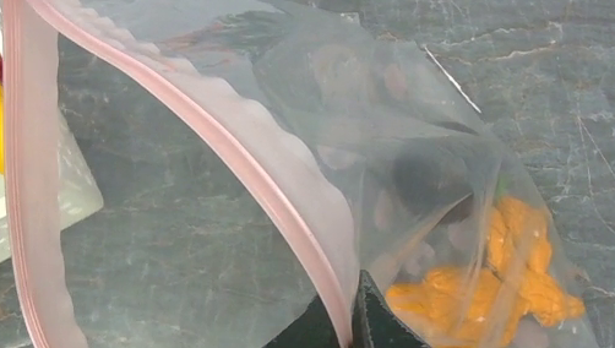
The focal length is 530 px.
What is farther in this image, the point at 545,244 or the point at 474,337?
the point at 545,244

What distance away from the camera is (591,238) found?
0.354 metres

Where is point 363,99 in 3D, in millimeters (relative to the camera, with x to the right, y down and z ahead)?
(42, -54, 392)

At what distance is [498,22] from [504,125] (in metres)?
0.088

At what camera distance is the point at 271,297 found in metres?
0.352

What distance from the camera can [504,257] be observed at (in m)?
0.344

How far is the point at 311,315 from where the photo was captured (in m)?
0.106

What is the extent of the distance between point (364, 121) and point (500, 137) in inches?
3.97

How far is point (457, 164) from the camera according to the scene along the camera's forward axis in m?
0.369

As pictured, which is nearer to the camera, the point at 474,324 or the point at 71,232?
the point at 474,324

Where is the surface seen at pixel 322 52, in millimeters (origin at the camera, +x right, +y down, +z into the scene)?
(13, -91, 409)

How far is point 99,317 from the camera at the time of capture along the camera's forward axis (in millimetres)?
354

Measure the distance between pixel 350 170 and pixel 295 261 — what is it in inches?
2.87

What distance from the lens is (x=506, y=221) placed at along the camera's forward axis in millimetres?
354

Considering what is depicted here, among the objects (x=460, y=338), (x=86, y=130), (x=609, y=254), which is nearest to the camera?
(x=460, y=338)

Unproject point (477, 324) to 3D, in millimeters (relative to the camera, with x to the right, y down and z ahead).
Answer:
(110, 97, 328)

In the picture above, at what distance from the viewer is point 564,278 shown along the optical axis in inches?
13.55

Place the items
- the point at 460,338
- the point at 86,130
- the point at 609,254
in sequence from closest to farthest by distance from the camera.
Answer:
1. the point at 460,338
2. the point at 609,254
3. the point at 86,130

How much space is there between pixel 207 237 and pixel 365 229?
109mm

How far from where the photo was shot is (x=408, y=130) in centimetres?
38.0

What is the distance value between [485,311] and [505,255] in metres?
0.041

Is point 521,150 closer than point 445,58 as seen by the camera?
Yes

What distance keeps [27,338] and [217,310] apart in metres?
0.124
